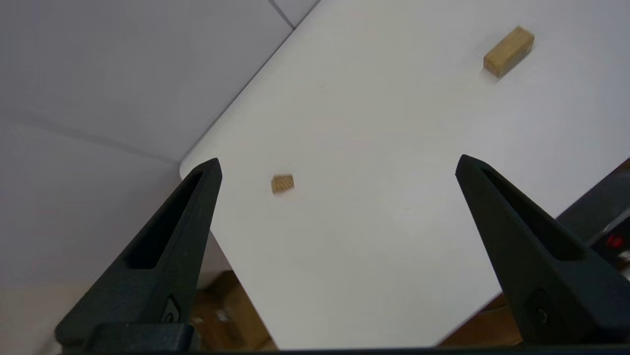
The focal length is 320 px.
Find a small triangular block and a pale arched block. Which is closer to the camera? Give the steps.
Small triangular block: at (283, 183), depth ≈ 59.9 cm
Pale arched block: at (508, 51), depth ≈ 44.4 cm
Compare the depths: 44.4 < 59.9
Answer: pale arched block
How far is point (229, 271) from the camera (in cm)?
148.0
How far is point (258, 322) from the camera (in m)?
1.363
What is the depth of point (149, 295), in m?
0.067
